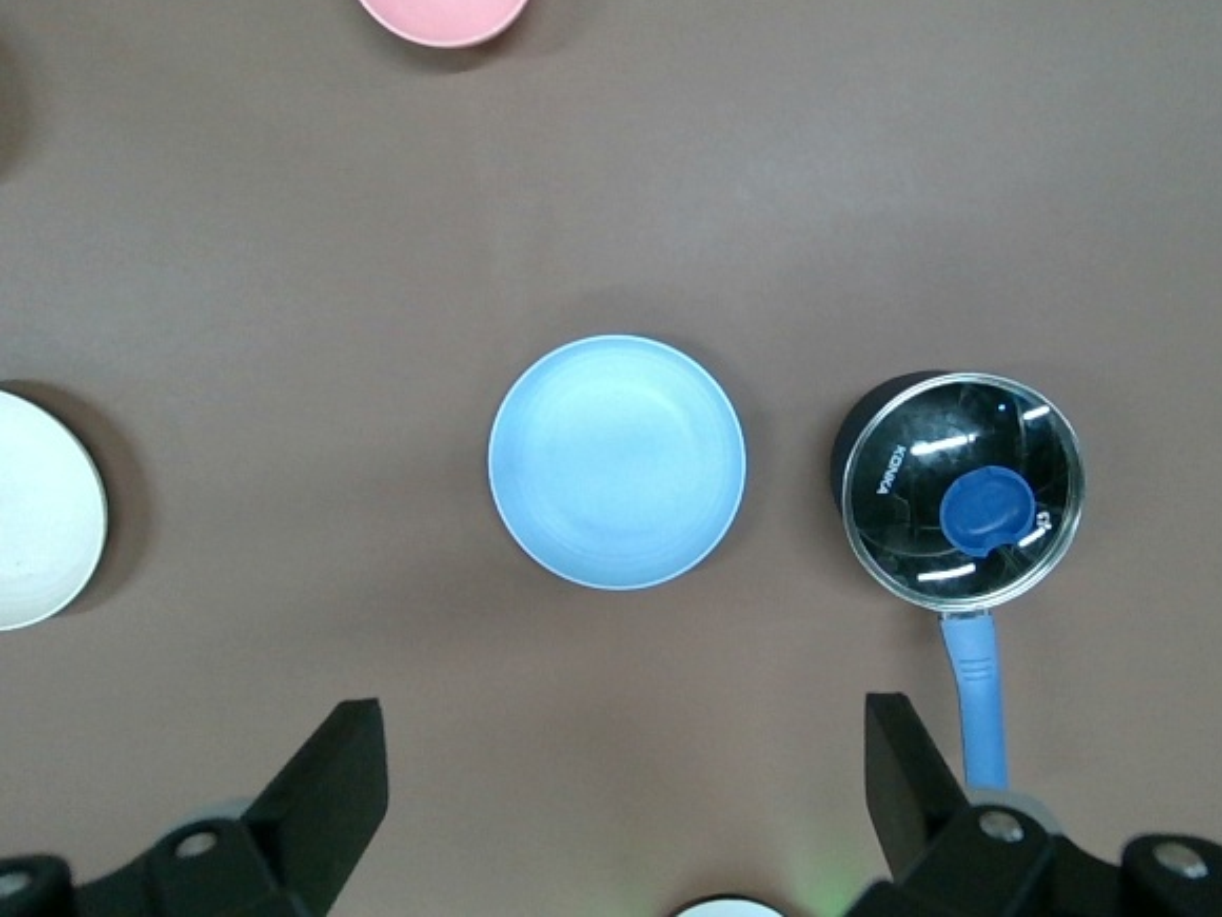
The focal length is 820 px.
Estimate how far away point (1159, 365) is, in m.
0.642
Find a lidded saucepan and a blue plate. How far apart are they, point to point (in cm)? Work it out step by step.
Lidded saucepan: at (957, 492), depth ≈ 54.8 cm
Blue plate: at (620, 460), depth ≈ 65.6 cm
Gap across the image ≈ 23.5 cm
Depth gap = 65.6 - 54.8 = 10.8 cm
Distance = √(gap across the image² + depth gap²) = √(23.5² + 10.8²) = 25.9 cm
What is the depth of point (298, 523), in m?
0.671
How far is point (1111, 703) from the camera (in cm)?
68.5
